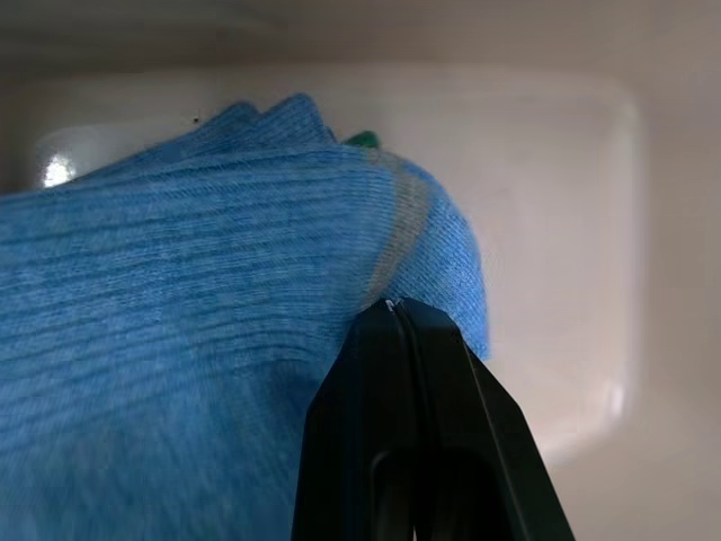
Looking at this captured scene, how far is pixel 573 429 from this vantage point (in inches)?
7.69

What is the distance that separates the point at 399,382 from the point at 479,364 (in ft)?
0.051

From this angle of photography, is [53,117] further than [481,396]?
Yes

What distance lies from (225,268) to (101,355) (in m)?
0.027

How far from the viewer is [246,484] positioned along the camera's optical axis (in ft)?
0.302

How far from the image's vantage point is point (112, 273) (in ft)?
0.261

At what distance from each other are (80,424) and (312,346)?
0.045 meters

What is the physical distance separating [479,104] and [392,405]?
0.390ft

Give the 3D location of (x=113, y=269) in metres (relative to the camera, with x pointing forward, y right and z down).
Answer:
(0.079, -0.044, 0.000)

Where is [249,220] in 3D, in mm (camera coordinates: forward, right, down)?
(88, -21, -10)

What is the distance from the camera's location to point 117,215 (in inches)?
3.10

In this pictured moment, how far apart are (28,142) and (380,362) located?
8.7cm

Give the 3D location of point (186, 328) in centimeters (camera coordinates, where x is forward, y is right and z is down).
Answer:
(8.7, -3.4, 1.2)

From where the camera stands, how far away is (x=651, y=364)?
19.6cm

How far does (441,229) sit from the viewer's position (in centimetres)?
10.4

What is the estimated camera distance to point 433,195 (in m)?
0.104

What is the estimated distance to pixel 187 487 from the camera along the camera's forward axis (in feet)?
0.294

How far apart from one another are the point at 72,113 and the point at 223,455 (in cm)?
8.2

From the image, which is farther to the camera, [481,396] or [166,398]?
[166,398]

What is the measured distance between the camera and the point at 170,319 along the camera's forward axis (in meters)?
0.086

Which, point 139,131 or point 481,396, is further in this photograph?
point 139,131
